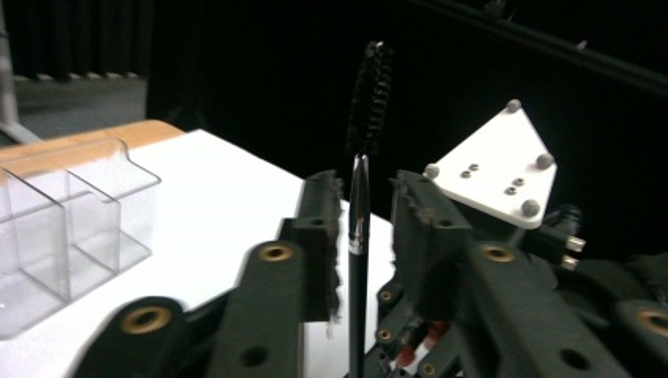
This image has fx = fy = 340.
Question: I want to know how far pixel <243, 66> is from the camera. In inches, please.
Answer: approximately 52.3 inches

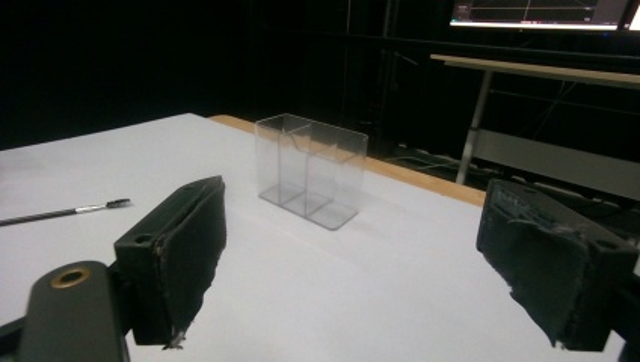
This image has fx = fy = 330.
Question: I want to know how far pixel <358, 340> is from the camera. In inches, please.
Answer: approximately 9.8 inches

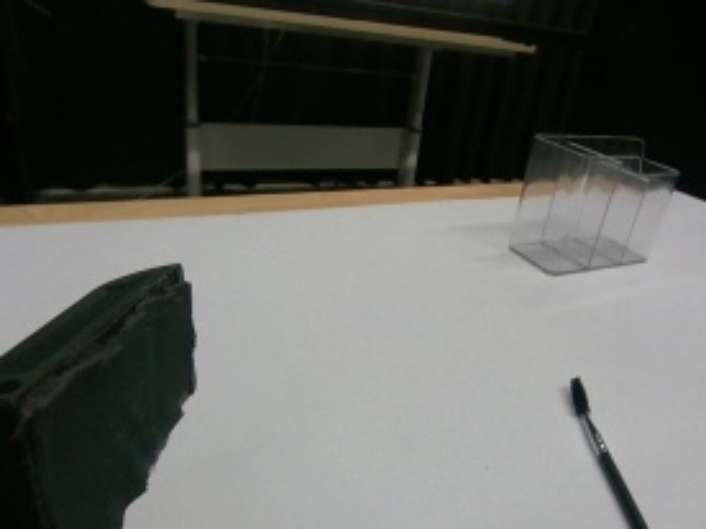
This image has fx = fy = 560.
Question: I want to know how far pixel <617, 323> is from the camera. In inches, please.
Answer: approximately 14.9 inches

